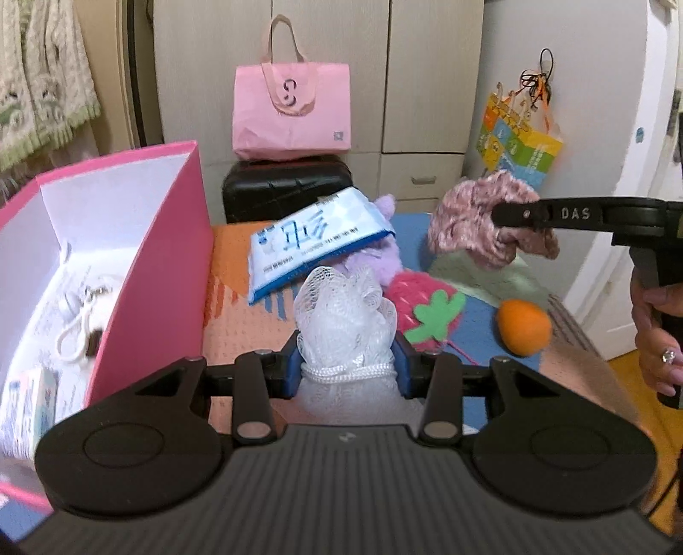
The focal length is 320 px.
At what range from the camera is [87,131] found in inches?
29.27

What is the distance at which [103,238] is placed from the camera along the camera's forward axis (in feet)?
0.897

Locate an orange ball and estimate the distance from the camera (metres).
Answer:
[523, 327], 0.205 metres

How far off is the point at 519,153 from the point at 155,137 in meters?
1.170

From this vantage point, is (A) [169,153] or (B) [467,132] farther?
(B) [467,132]

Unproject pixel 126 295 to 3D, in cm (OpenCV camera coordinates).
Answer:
(-8.4, 1.2, 10.2)

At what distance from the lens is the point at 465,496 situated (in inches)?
1.56

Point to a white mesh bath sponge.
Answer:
[346, 312]

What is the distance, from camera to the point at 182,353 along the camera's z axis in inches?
6.38

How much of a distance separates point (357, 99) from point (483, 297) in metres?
0.831

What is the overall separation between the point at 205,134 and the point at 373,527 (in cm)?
101.1

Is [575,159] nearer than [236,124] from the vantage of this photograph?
Yes

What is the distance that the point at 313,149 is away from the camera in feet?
2.645

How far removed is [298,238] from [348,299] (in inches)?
5.90

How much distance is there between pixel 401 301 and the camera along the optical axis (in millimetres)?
210

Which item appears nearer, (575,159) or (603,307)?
(575,159)

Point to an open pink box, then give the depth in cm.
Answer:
[162,256], 15.0 cm

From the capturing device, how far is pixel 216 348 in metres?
0.213

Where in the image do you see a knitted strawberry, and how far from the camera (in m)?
(423,308), 0.204 m

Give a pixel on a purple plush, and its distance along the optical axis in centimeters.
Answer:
[380,252], 25.9 centimeters

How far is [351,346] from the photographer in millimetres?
122

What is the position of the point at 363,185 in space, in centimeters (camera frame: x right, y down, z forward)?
(6.3, -27.3, 108.9)

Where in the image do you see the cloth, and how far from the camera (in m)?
[470, 222], 0.244 m
